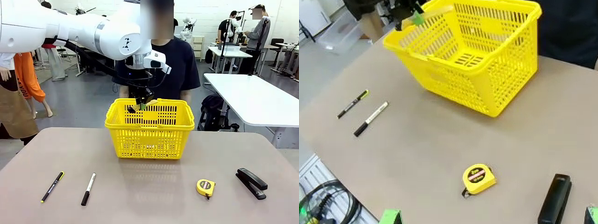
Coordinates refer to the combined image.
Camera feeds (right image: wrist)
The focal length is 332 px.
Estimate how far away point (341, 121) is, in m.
0.960
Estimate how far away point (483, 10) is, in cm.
85.0
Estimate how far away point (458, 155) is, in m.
0.746
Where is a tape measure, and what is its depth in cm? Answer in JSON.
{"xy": [478, 178], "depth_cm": 66.6}
